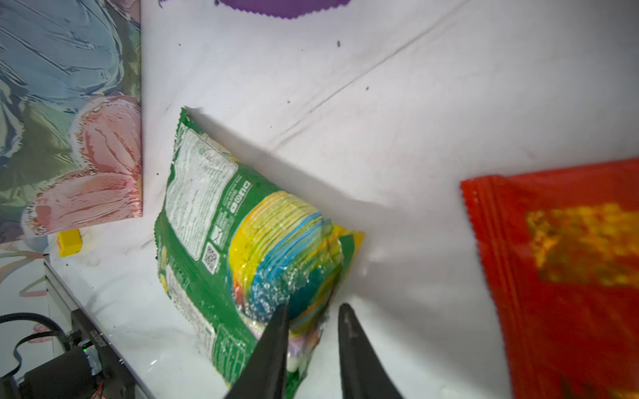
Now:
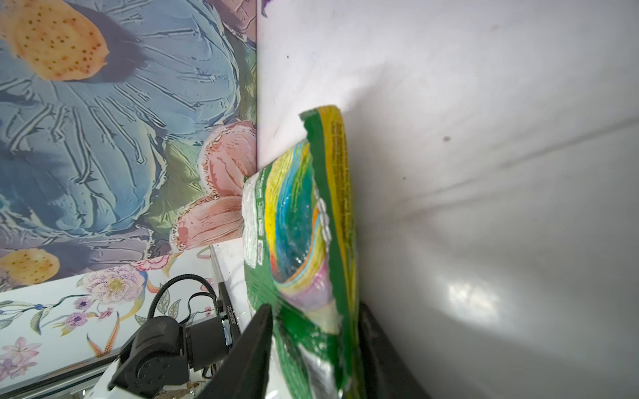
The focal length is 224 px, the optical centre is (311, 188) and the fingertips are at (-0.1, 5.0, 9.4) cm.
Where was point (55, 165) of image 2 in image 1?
out of view
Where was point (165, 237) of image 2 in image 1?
[15, 218]
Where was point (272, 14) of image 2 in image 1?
[165, 7]
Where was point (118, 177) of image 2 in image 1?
out of view
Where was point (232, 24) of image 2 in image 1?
[114, 1]
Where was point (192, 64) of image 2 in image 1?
[66, 26]
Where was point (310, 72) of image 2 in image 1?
[203, 59]
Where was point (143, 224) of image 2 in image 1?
out of view
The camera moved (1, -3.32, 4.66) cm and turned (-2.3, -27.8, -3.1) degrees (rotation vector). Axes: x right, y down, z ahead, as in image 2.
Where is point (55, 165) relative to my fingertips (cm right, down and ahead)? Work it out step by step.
In image 1: out of view, so can't triangulate
Depth ≈ 12.3 cm
Right of the camera = (x - centre x) · depth / focal length = (55 - 311) · 12.3 / 224 = -14.1 cm
Down from the camera = (y - centre y) · depth / focal length = (165 - 188) · 12.3 / 224 = -1.3 cm
From the fingertips = (right, down, depth) - fingertips = (-14.1, -1.3, 12.3) - (-0.1, 5.0, 9.4) = (-14.0, -6.3, 2.9) cm
Between the fingers? no
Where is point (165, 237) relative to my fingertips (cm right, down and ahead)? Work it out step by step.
In image 1: (15, 218)
Lens distortion: small
With the camera's turn undone = (15, 218) rotated by (2.3, 27.8, 3.1) degrees = (206, 192)
Parallax in y = 192 - 237 = -45 px
Pixels from centre = 192 - 188 = 4 px
Depth = (focal length · move down - pixels from centre · move ahead) / parallax = (224 · (-3.32) - 4 · 4.66) / (-45) = (-743.68 - 18.64) / (-45) = -762.32 / (-45) = 16.9 cm
Right of the camera ≈ -11.0 cm
Down from the camera ≈ 3.5 cm
From the fingertips = (right, down, depth) - fingertips = (-11.0, 3.5, 16.9) - (-0.1, 5.0, 9.4) = (-10.9, -1.5, 7.5) cm
Between the fingers? no
